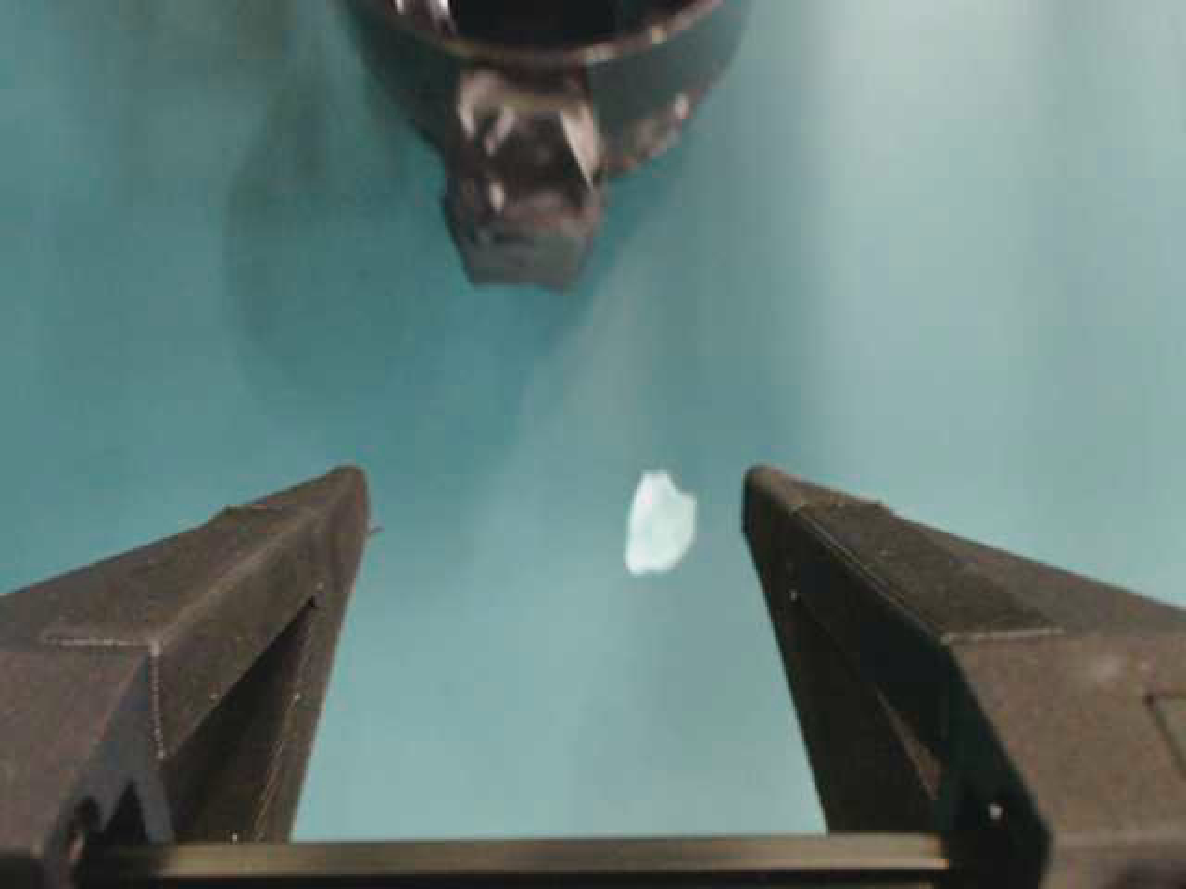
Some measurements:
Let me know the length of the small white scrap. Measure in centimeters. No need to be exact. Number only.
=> 2
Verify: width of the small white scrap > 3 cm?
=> No.
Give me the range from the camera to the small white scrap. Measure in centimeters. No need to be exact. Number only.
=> 21
